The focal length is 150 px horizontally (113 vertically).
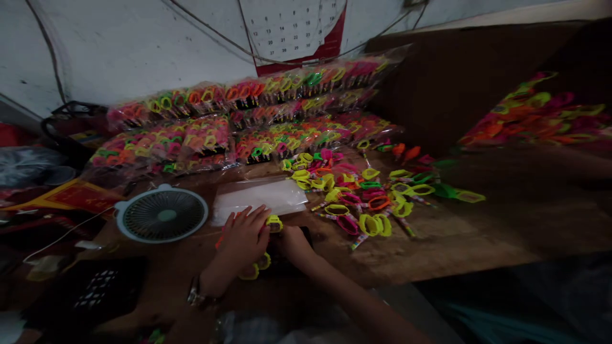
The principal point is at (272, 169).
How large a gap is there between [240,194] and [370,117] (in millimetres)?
647

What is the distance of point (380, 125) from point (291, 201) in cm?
51.0

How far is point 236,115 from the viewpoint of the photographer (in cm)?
63.7

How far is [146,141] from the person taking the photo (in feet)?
1.635

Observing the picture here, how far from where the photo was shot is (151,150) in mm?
455

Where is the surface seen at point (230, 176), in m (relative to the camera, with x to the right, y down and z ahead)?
(-0.159, 0.036, 0.557)

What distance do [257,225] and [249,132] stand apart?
1.808 ft

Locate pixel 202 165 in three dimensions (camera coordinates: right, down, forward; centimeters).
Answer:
(-27.4, -2.1, 57.5)

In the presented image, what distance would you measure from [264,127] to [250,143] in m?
0.153

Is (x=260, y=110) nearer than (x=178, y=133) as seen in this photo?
No

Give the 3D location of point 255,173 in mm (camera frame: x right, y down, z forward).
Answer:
(-70, 18, 585)

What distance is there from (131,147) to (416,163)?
36.97 inches

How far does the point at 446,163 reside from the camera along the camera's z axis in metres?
0.472

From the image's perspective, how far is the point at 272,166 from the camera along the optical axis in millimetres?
605

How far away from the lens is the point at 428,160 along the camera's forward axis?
1.570 ft

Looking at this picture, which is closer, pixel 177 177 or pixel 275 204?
pixel 275 204

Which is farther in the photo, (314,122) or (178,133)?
(314,122)

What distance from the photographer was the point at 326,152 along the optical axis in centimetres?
53.9

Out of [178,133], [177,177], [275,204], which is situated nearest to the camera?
[275,204]

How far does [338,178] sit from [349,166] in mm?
59

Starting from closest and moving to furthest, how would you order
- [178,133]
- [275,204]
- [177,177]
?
[275,204] → [178,133] → [177,177]

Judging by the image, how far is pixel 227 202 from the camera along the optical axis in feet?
1.611

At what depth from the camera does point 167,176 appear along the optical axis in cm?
59.7
